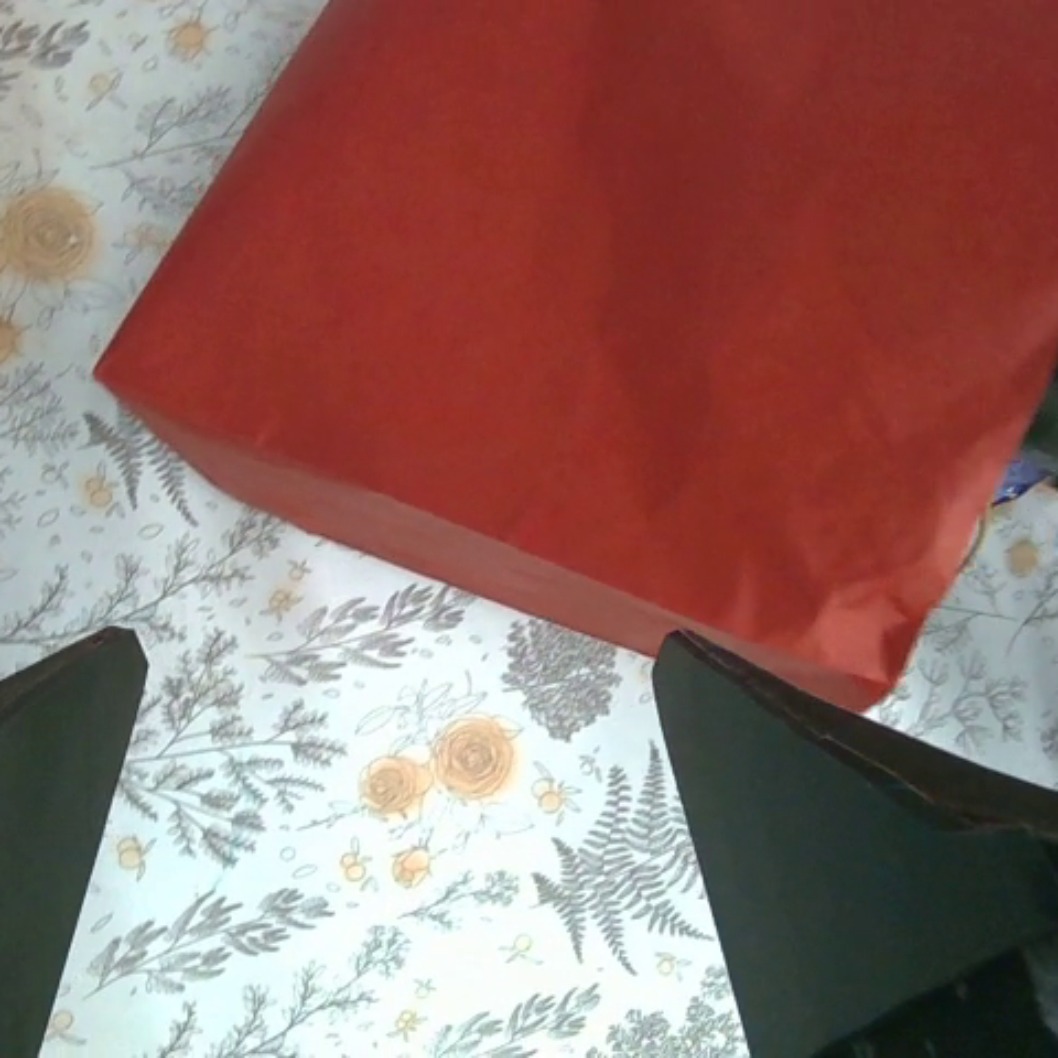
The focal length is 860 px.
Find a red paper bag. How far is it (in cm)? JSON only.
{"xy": [635, 318], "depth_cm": 24.0}
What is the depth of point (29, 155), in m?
0.393
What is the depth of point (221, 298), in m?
0.264
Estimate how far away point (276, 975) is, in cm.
38.5
